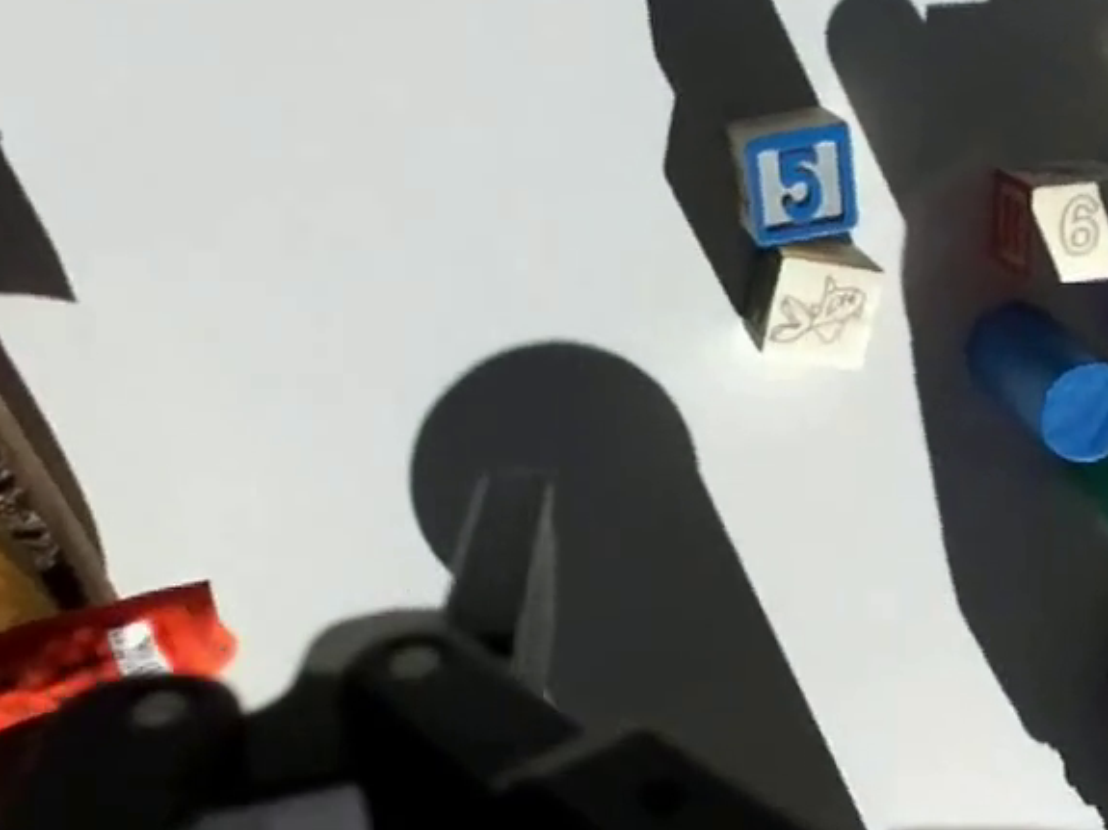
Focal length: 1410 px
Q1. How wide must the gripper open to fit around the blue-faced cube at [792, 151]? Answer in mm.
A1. From the image, the width of the blue-faced cube at [792, 151] is estimated at 32 millimeters.

